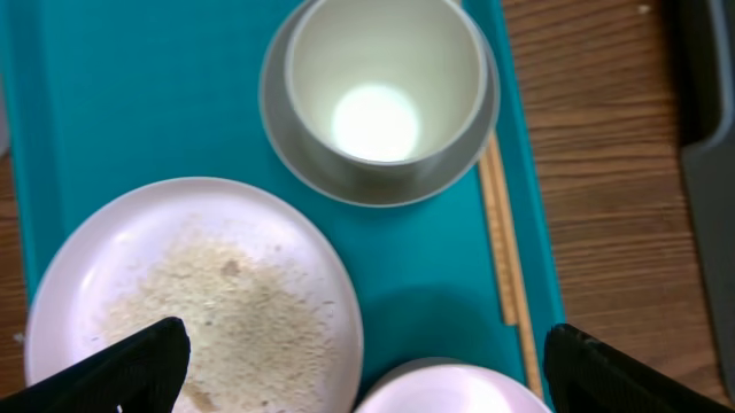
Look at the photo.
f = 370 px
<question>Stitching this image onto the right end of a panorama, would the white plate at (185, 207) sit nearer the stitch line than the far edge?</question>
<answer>yes</answer>
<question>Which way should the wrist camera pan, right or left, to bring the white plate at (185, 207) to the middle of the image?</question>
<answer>left</answer>
